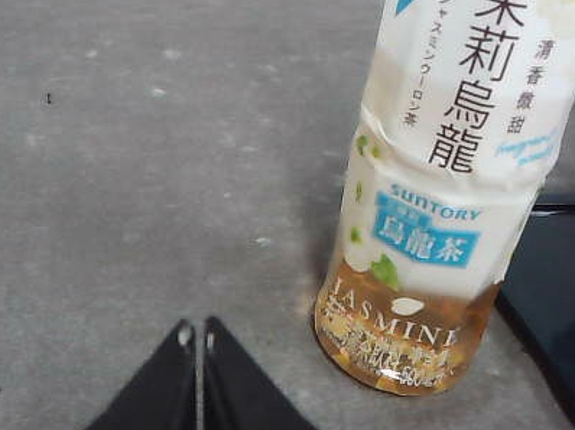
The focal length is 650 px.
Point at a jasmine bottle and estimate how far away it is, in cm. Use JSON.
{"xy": [464, 123], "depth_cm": 19.4}
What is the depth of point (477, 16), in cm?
18.0
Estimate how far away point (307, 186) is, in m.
0.38
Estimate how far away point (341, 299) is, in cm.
25.8
